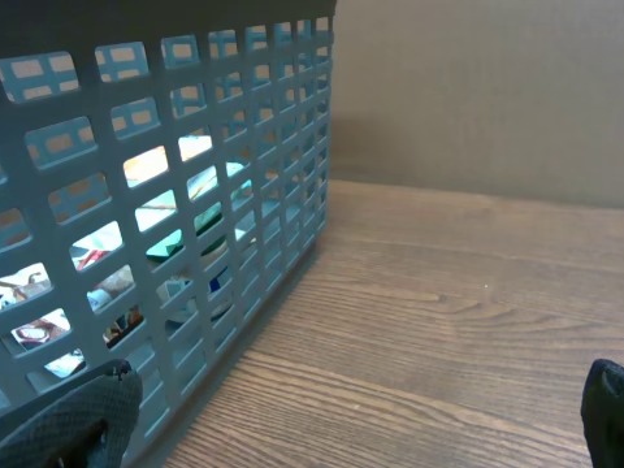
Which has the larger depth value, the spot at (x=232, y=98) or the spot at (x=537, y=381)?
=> The spot at (x=537, y=381)
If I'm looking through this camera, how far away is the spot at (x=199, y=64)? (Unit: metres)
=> About 0.231 metres
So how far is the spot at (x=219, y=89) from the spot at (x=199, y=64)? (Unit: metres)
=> About 0.058 metres
